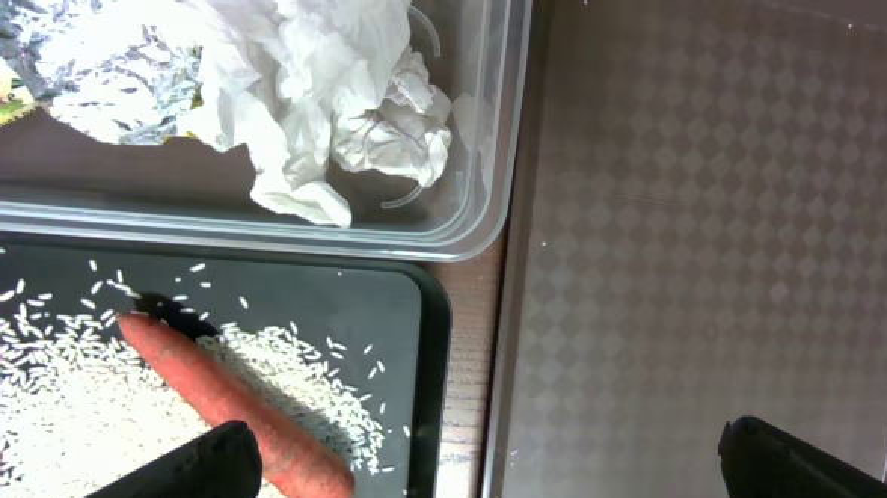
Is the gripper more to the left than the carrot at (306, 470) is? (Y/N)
N
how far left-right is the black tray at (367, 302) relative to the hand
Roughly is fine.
Left 6 centimeters
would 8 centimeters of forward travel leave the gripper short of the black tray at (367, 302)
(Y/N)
Y
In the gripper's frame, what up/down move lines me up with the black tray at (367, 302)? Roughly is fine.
Down 5 centimeters
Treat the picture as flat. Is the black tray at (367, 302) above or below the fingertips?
Above
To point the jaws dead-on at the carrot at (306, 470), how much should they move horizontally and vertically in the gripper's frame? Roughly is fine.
Left 8 centimeters, down 11 centimeters
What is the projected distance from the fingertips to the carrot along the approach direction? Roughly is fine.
9 centimeters
